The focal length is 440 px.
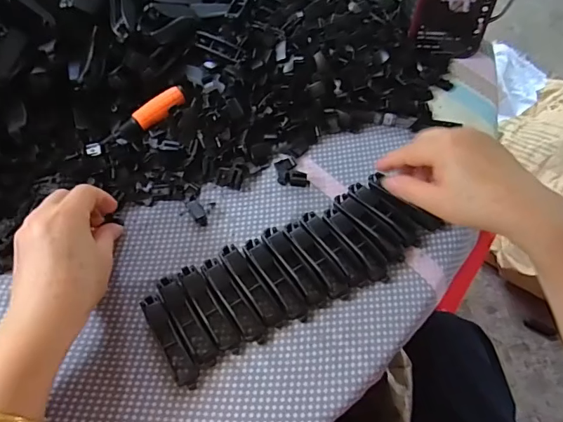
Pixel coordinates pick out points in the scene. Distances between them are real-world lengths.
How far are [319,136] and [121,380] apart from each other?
0.28 m

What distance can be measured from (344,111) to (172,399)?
11.70 inches

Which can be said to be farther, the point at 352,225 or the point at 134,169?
the point at 134,169

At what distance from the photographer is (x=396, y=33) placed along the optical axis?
469 millimetres

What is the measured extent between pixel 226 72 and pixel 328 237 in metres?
0.19

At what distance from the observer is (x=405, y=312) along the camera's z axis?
1.149 ft

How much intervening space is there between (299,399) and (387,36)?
35.6 centimetres

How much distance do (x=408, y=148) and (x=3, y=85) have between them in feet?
1.17

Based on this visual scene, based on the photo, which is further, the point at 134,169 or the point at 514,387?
the point at 514,387

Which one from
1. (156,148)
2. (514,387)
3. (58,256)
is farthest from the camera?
(514,387)

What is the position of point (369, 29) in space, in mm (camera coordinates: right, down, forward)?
(90, -185, 456)

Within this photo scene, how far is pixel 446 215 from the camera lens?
1.067 feet

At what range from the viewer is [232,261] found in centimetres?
35.2

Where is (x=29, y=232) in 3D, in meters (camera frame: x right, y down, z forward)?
(-0.175, 0.015, 0.306)

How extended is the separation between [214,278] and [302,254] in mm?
72

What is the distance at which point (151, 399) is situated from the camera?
31.6cm

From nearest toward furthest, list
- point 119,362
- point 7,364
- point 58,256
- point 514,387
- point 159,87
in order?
point 7,364 → point 58,256 → point 119,362 → point 159,87 → point 514,387

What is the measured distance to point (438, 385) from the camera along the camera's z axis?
0.56 m

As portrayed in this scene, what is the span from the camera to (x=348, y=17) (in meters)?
0.46

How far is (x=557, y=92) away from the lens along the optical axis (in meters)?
1.48

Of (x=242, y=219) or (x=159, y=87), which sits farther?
(x=159, y=87)

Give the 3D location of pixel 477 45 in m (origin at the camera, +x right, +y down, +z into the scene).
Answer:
(0.214, -0.181, 0.490)

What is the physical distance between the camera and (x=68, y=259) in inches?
11.65
